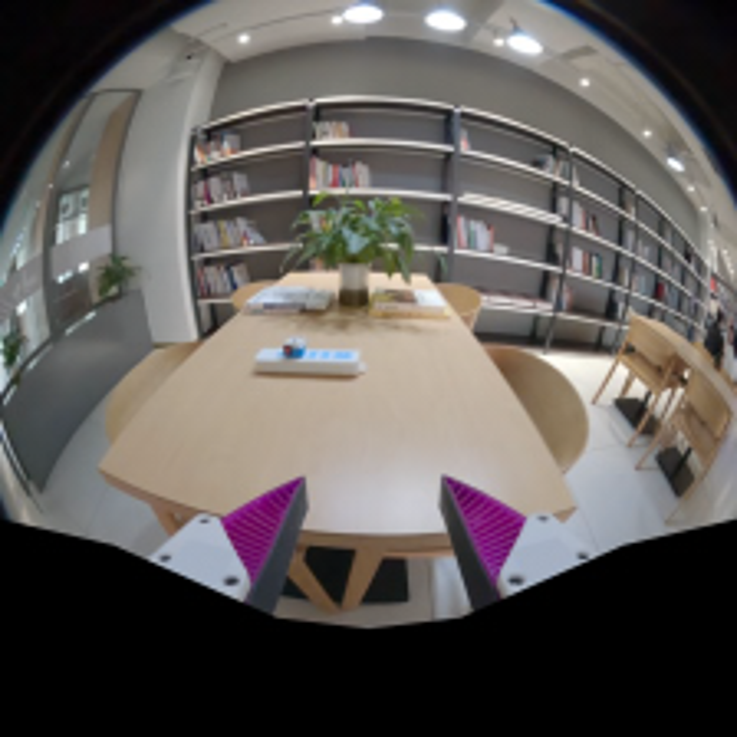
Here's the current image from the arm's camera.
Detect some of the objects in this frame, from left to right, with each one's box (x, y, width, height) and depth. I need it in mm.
- wooden chair: [105, 342, 96, 99], 612 mm
- bookshelf: [188, 95, 523, 257], 1997 mm
- wooden chair: [230, 280, 46, 33], 1163 mm
- book: [243, 286, 89, 27], 848 mm
- white power strip: [257, 349, 108, 26], 510 mm
- green potted plant: [283, 194, 135, 112], 658 mm
- small blue object: [283, 339, 23, 20], 504 mm
- book: [368, 290, 79, 29], 793 mm
- wooden chair: [438, 283, 42, 46], 1202 mm
- wooden chair: [484, 345, 105, 129], 542 mm

